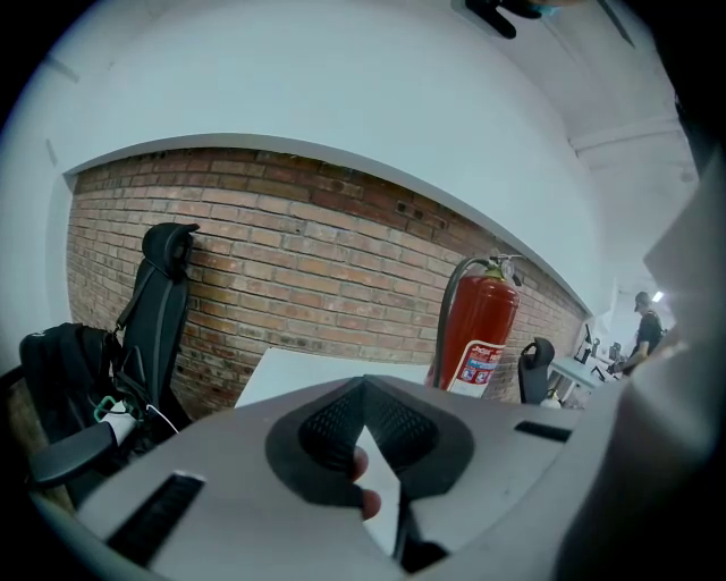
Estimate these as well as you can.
From where the picture was taken, the red extinguisher seen at (475,335) is about 263 mm away.
Of pixel (453,380) and pixel (474,182), the one sitting further away is pixel (474,182).
The distance from the camera to the brick wall seen at (296,251) is 563 mm.
As the crow flies, the red extinguisher seen at (475,335) to the brick wall seen at (296,251) is 564 mm.
Measured from the camera, the farther of pixel (501,287) and pixel (355,244) is pixel (355,244).
Seen from the camera, pixel (322,286) lies at a depth of 602 mm.
